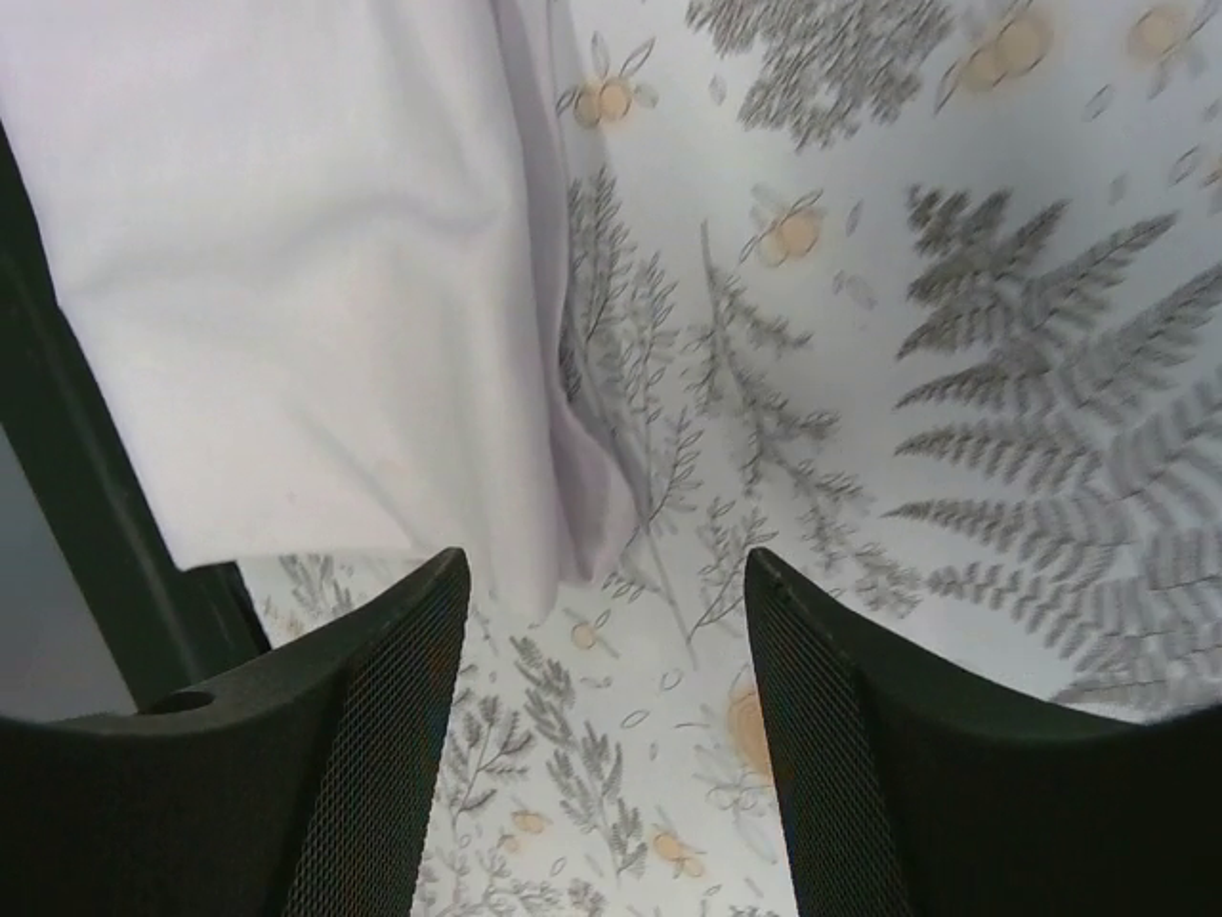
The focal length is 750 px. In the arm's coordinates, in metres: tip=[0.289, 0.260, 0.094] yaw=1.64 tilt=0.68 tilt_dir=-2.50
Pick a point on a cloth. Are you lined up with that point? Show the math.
Cloth: pixel (298, 211)
Spot straight below the gripper: (719, 454)
Gap right in the image ≈ -0.120 m
Gap up in the image ≈ 0.068 m
Image right, in the arm's axes = (cos(yaw), sin(yaw)) = (cos(1.64), sin(1.64)) = (-0.069, 0.998)
Image up, in the arm's axes = (-sin(yaw), cos(yaw)) = (-0.998, -0.069)
Move = gap right × image right + gap up × image up = -0.120 × (-0.069, 0.998) + 0.068 × (-0.998, -0.069) = (-0.060, -0.124) m
Goal = tip + move = (0.289, 0.260) + (-0.060, -0.124) = (0.229, 0.136) m
Distance to move = √((-0.060)² + (-0.124)²) = 0.138 m
Lined up (within 0.02 m)? 0.138 ≥ 0.02, so no
